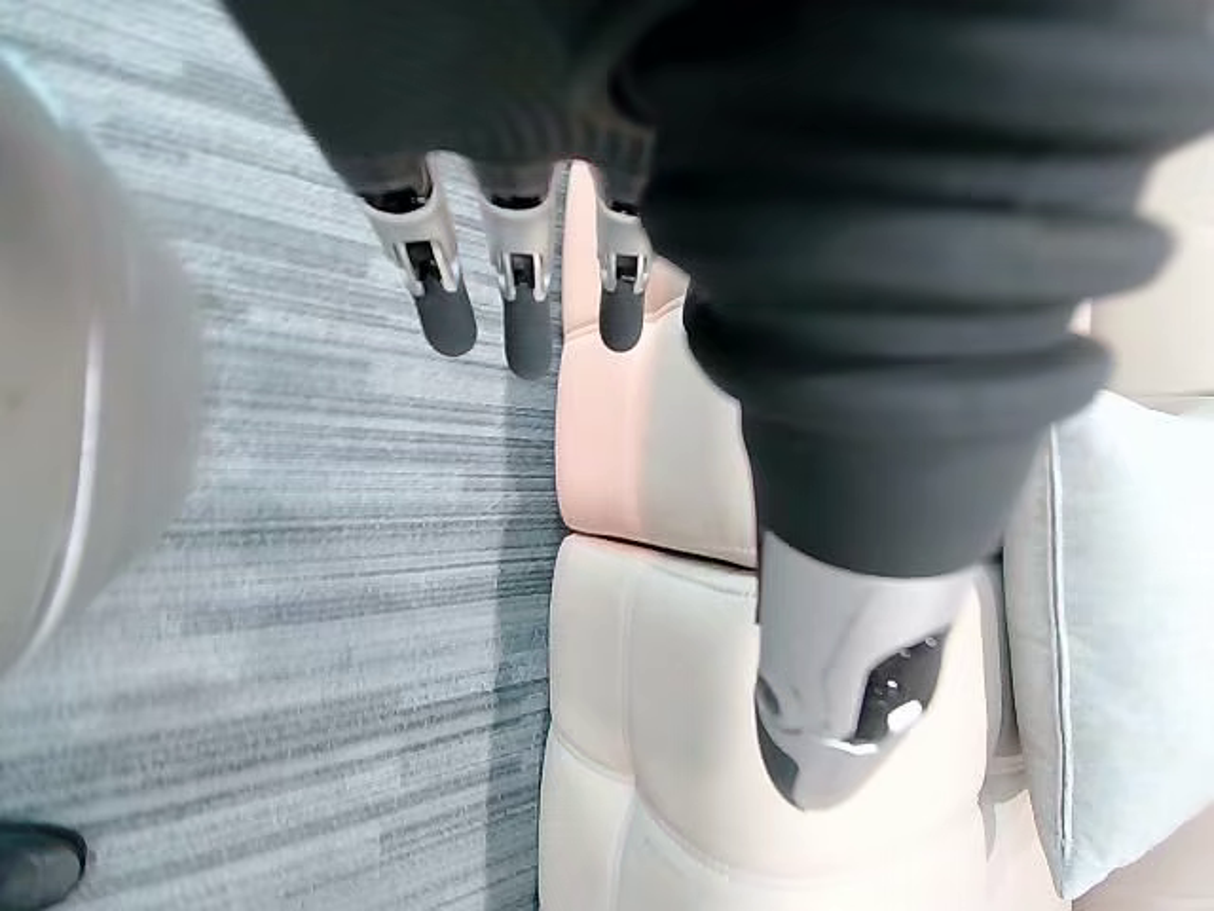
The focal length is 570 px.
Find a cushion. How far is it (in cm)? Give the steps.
Position in the image: (1110, 539)
Edge pixels: (1109, 393), (1109, 872)
Size in the image = 872 - 393 = 479 px
True size ≈ 38.7 cm
Distance = focal length * true size / size in the image = 570 * 38.7 / 479 = 46.1 cm
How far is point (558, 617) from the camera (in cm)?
61.4
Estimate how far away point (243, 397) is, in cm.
51.4
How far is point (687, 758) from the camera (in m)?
0.428
